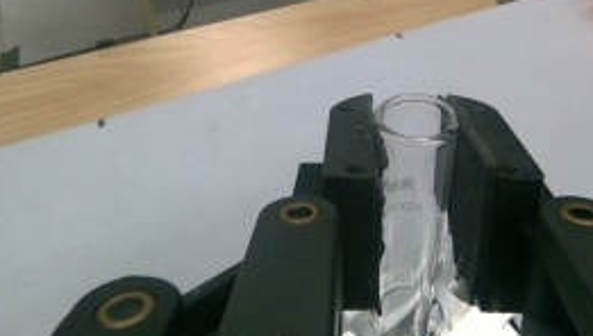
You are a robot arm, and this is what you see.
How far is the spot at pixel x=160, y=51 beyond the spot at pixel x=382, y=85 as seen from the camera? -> Around 6.4 cm
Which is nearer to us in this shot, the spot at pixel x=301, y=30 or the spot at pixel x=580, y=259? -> The spot at pixel x=580, y=259
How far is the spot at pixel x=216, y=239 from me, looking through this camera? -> Around 23.0 cm
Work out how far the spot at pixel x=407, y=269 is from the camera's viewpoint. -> Around 9.4 cm
